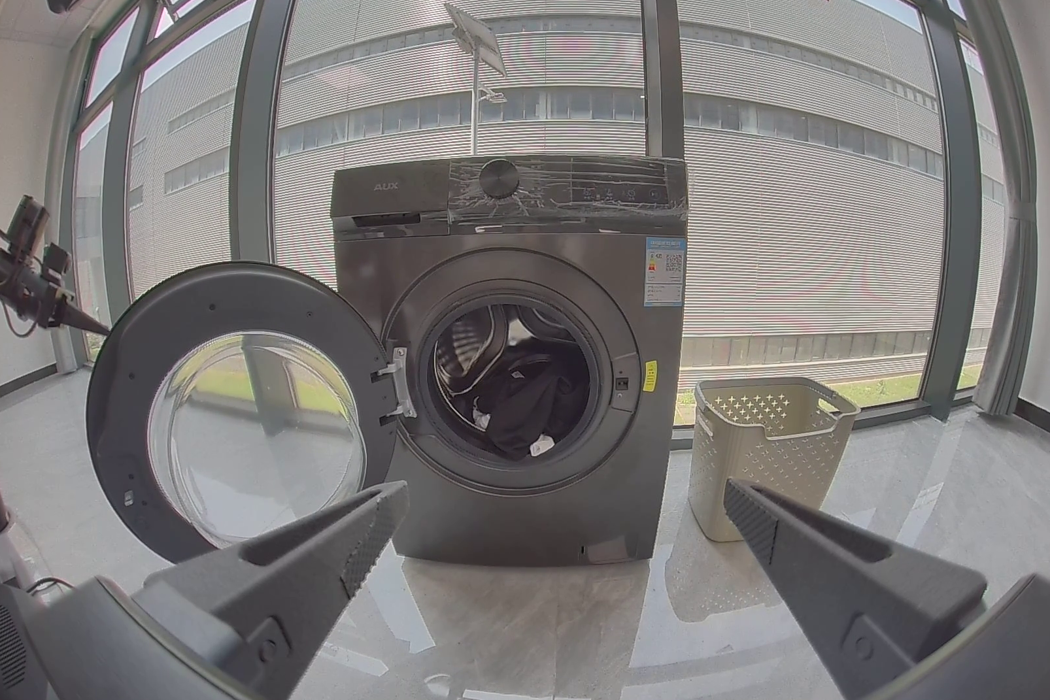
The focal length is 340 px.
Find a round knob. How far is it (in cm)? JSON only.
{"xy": [499, 177], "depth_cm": 47.8}
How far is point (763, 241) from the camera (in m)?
1.010
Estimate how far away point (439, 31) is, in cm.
94.1
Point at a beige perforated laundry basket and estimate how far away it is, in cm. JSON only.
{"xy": [787, 411], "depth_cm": 85.5}
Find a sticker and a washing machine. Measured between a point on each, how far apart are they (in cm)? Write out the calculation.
Sticker: at (665, 254), depth ~ 52.2 cm
Washing machine: at (522, 285), depth ~ 52.9 cm
Difference across the image ~ 23.2 cm
Depth difference = 52.9 - 52.2 = 0.7 cm
Distance = sqrt(difference across the image**2 + depth difference**2) = sqrt(23.2**2 + 0.7**2) = 23.2 cm
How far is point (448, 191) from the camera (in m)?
0.484
